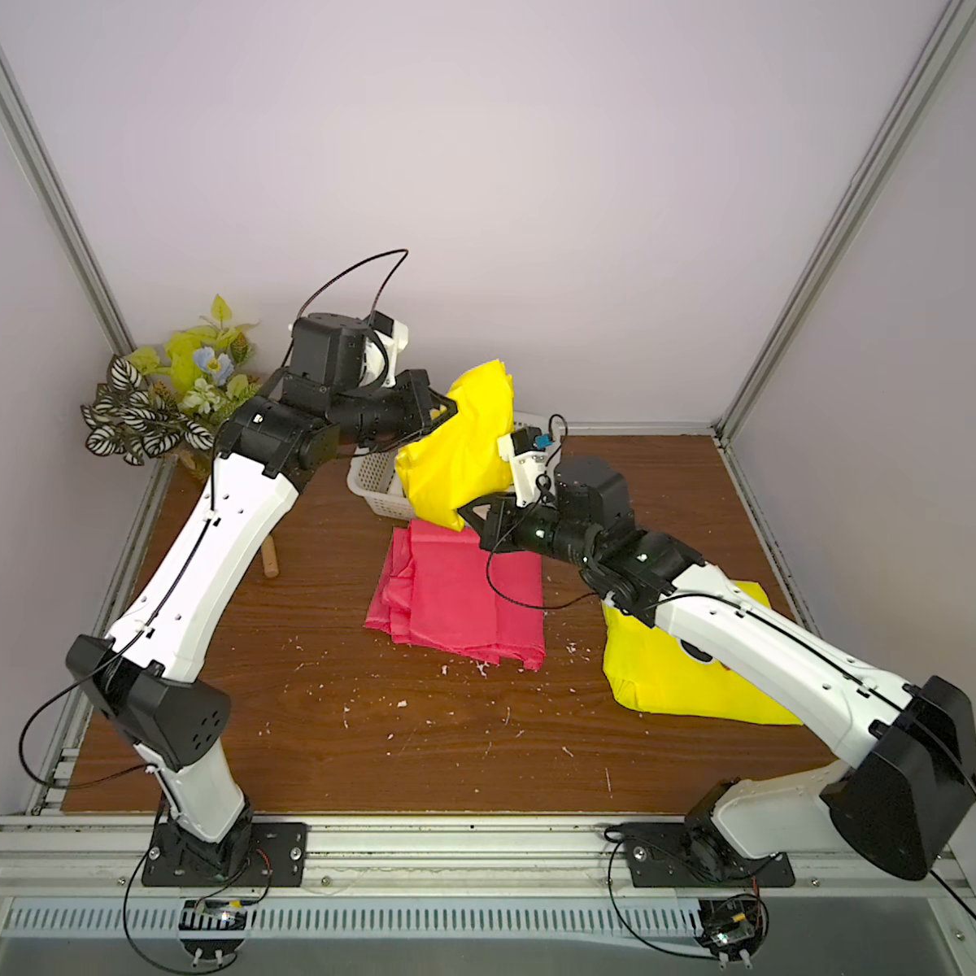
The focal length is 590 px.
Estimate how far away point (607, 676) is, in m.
0.89
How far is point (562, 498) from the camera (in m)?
0.59
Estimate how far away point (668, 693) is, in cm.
88.2
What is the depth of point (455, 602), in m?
0.94
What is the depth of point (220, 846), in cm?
63.7
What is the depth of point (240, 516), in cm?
47.4
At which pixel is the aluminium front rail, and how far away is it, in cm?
(355, 880), 73.6 cm
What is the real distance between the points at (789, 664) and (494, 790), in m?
0.47
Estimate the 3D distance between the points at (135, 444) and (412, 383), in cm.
52.6
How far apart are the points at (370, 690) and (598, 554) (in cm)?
45.9
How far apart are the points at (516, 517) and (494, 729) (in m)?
0.36
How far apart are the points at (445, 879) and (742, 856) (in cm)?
34.5
